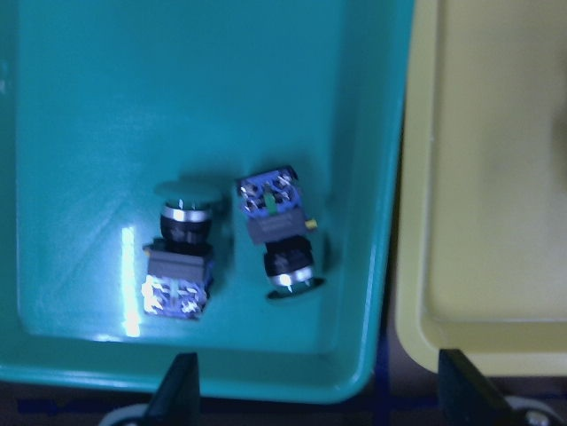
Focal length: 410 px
* **the yellow tray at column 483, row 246 left-right relation to gripper:** Right.
* **fingers to the yellow tray forward along the approach axis:** 10 cm.
